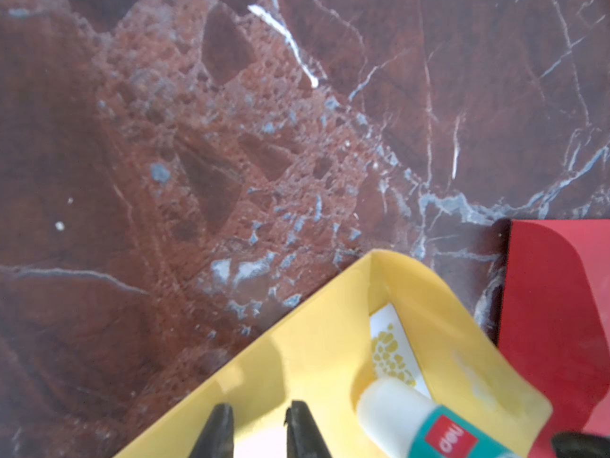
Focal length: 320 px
Is it the spot at pixel 269,392 or the spot at pixel 602,195 that's farther from the camera?
A) the spot at pixel 602,195
B) the spot at pixel 269,392
=> A) the spot at pixel 602,195
What is the range offset of the spot at pixel 562,243 behind the yellow envelope located at 298,360?
A) 4.8 centimeters
B) 7.3 centimeters
C) 3.2 centimeters
=> C) 3.2 centimeters
Estimate the camera's range to the glue stick located at 444,442.
A) 6.8 centimeters
B) 9.5 centimeters
C) 3.4 centimeters
D) 4.8 centimeters
=> B) 9.5 centimeters
Tell me the distance from the viewpoint to the spot at pixel 87,139.
A) 12.5 centimeters
B) 7.1 centimeters
=> B) 7.1 centimeters
Estimate how far the glue stick located at 444,442 lies from the spot at pixel 562,243 in the physical scene.
A) 8.4 centimeters
B) 18.4 centimeters
C) 87.6 centimeters
D) 40.1 centimeters
=> A) 8.4 centimeters
Does the spot at pixel 6,400 appear closer to the camera than the spot at pixel 499,317 in this picture?
A) No
B) Yes
=> B) Yes
